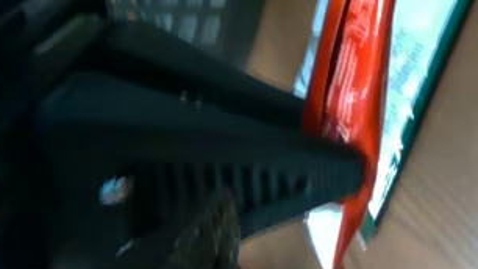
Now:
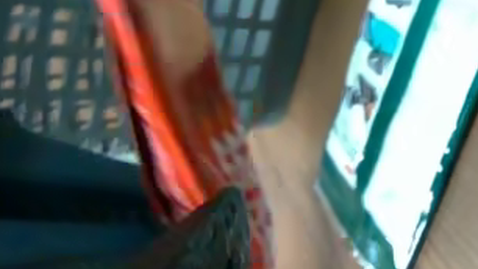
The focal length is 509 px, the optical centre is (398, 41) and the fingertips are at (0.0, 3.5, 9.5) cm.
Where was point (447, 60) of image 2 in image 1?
[419, 6]
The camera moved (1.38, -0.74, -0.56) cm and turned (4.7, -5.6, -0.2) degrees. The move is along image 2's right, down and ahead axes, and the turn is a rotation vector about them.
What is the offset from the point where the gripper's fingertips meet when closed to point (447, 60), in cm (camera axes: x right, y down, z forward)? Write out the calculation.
Match in image 1: (419, 6)
Lens distortion: small
Corrected for the turn = (419, 6) rotated by (-4.7, 5.6, 0.2) degrees = (469, 48)
Disparity in x = 469 - 447 = 22 px
Pixels from centre = 469 - 398 = 71 px
Depth = (focal length * move right - pixels from centre * move ahead) / disparity = (509 * 1.38 - 71 * (-0.56)) / 22 = (702.42 - (-39.76)) / 22 = 742.18 / 22 = 33.7 cm
Right of the camera = (x - centre x) * depth / focal length = (447 - 398) * 33.7 / 509 = 3.2 cm
Down from the camera = (y - centre y) * depth / focal length = (60 - 41) * 33.7 / 509 = 1.3 cm
Offset = (right, down, depth) - fingertips = (3.2, 1.3, 33.7) - (0.0, 3.5, 9.5) = (3.2, -2.2, 24.2) cm
Between the fingers? no
